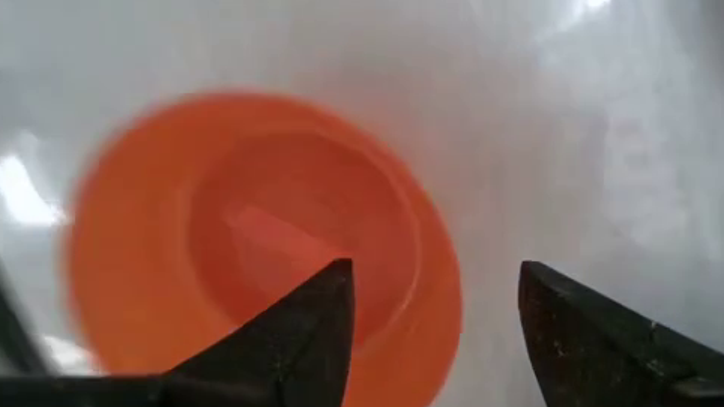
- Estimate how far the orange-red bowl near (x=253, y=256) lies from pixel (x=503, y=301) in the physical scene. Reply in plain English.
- Somewhere around 9.8 cm.
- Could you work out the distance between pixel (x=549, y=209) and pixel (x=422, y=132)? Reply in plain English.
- Estimated: 5.3 cm.
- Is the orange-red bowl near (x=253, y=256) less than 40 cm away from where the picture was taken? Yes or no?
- Yes.
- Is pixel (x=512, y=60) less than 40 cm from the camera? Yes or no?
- Yes.
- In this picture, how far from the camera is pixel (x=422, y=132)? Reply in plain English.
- I'd estimate 17.3 cm.
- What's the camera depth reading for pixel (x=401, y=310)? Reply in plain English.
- Roughly 18.8 cm from the viewpoint.
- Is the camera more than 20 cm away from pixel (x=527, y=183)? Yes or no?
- No.
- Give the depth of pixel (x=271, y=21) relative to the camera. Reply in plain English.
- Somewhere near 17.1 cm.
